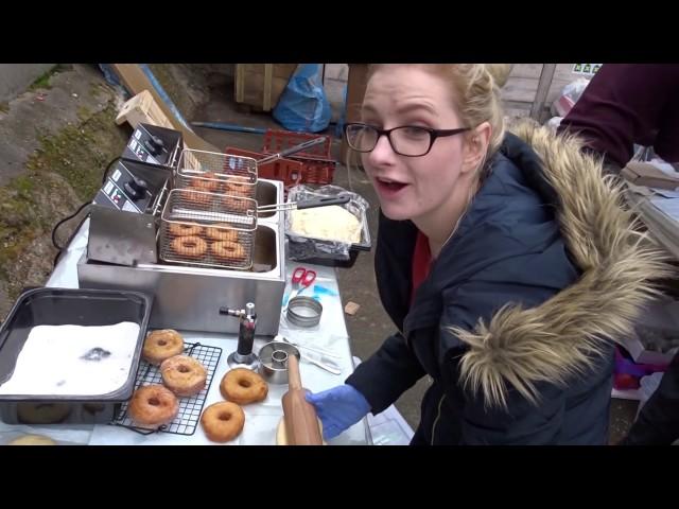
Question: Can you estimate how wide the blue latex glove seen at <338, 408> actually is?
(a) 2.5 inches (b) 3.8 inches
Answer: (b)

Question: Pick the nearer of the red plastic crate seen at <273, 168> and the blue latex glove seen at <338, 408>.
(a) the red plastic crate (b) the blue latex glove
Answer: (b)

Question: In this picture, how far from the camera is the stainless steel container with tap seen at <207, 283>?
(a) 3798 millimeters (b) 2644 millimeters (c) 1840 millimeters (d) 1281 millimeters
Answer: (d)

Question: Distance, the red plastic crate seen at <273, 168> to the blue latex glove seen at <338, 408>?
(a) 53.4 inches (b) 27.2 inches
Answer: (a)

